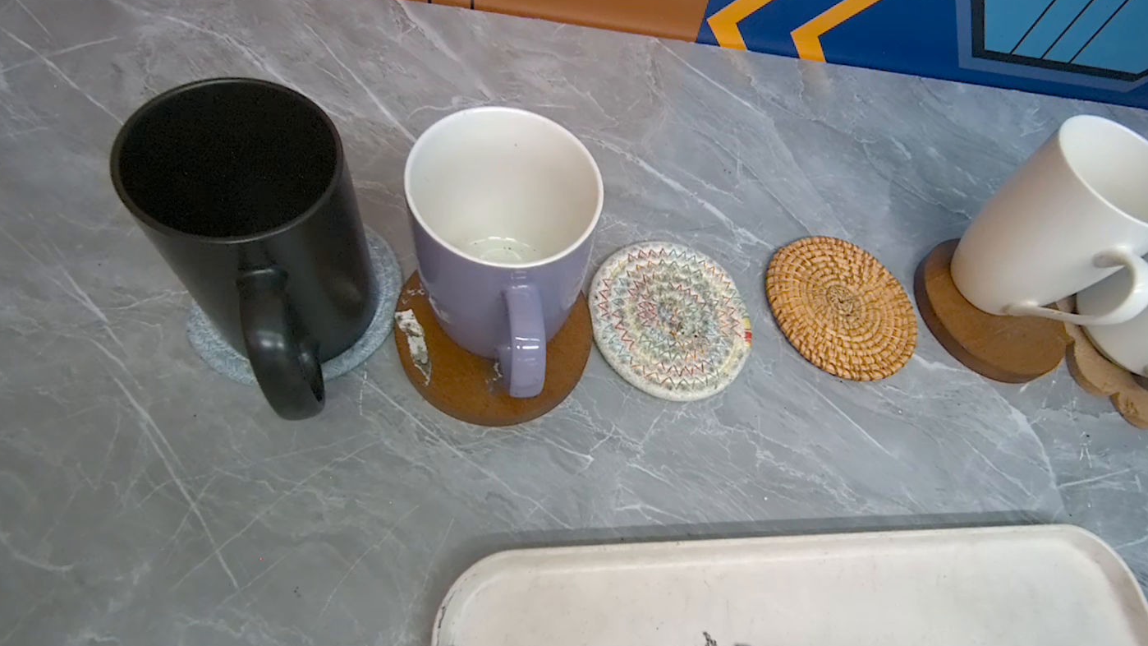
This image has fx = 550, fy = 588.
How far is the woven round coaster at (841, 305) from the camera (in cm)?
34.9
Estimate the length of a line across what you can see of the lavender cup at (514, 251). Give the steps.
Actual span ≈ 7.5 cm
Edges: (411, 229), (587, 268)
Span in the image = √((587 - 411)² + (268 - 229)²) = 180 px
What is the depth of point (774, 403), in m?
0.34
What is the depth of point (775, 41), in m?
0.52
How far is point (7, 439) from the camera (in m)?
0.25
